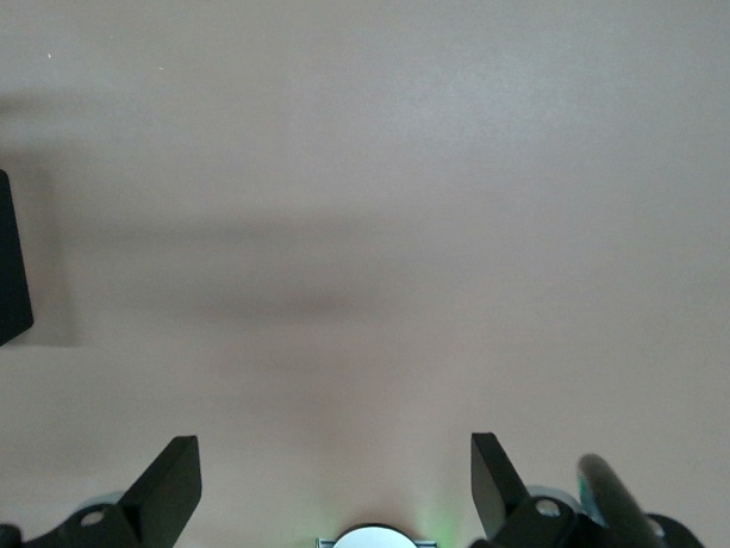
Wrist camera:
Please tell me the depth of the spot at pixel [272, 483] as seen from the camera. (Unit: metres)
0.70
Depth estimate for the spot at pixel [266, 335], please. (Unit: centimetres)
63
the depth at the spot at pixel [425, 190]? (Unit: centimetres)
57
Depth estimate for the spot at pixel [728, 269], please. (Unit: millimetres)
568
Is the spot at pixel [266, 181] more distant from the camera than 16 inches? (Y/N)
Y
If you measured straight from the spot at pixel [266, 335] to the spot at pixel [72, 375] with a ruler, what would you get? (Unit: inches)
12
